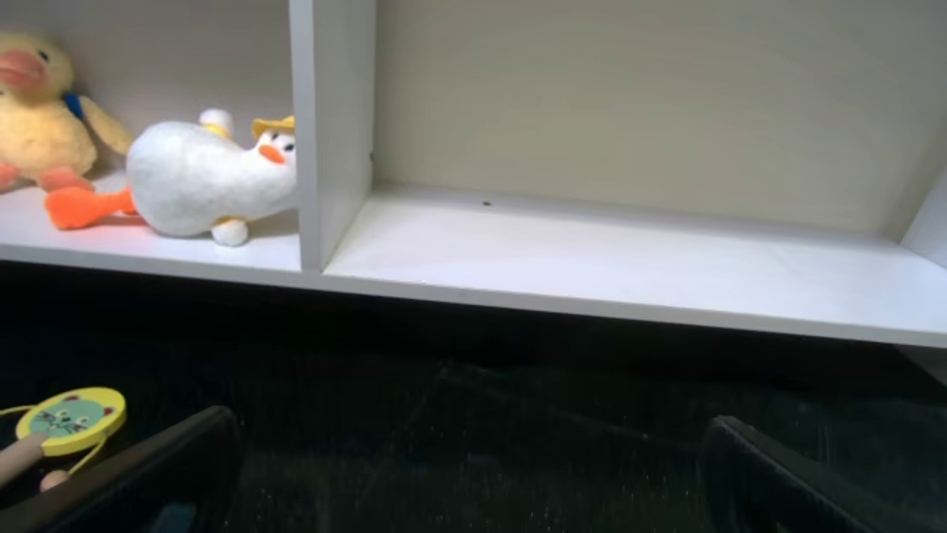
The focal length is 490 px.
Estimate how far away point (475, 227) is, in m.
0.394
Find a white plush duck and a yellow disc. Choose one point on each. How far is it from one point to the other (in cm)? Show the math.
White plush duck: at (209, 185), depth ≈ 29.8 cm
Yellow disc: at (80, 415), depth ≈ 27.9 cm
Offset across the image ≈ 15.1 cm
Depth offset = 29.8 − 27.9 = 1.9 cm
Distance = √(offset across the image² + depth offset²) = √(15.1² + 1.9²) = 15.2 cm
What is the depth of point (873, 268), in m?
0.406
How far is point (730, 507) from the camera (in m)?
0.087
